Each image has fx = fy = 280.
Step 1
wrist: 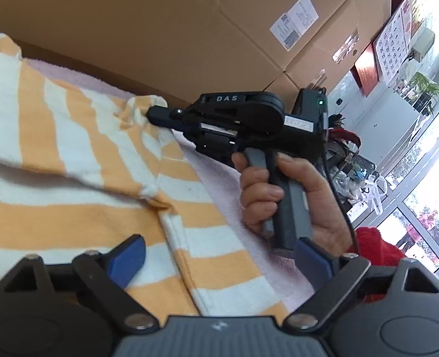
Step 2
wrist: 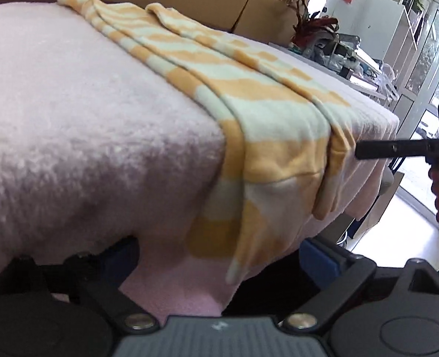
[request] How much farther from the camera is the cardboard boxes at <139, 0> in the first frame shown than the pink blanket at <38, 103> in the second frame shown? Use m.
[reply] 0.163 m.
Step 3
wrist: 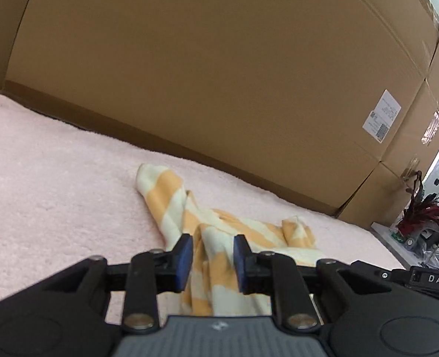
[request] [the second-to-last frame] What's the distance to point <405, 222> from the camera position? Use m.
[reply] 1.782 m.
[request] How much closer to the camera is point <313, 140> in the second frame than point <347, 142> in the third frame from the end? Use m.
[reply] 0.470 m.
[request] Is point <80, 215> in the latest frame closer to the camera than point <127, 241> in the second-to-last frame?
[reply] No.
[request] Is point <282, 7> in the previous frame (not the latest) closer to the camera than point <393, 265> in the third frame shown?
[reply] No.
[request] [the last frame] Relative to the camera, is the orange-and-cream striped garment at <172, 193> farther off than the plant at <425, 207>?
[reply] No.
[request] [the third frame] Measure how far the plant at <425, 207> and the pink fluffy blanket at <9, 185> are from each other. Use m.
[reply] 0.807 m.
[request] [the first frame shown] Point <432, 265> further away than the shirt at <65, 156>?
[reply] Yes.
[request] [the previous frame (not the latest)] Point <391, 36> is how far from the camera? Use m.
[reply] 0.981 m.
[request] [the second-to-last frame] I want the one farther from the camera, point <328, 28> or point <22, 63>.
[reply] Point <328, 28>.
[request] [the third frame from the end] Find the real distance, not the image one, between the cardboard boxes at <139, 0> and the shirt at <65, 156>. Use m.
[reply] 0.201 m.
